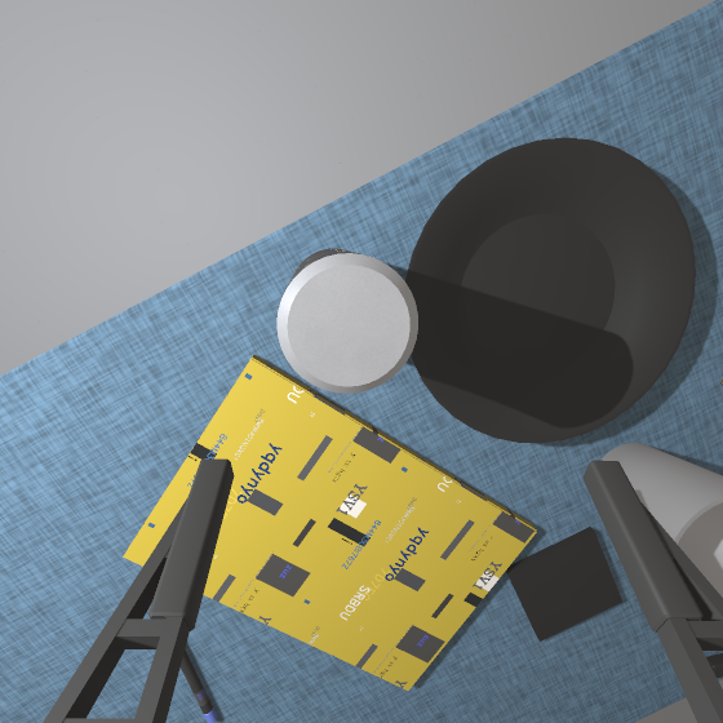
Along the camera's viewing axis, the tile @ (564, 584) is 37 cm out.
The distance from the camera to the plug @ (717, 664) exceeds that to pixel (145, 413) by 9 cm.
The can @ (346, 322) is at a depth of 17 cm.
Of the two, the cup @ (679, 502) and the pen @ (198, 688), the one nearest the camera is the cup.
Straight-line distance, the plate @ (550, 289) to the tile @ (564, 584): 23 cm.
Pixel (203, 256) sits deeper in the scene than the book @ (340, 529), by 73 cm.
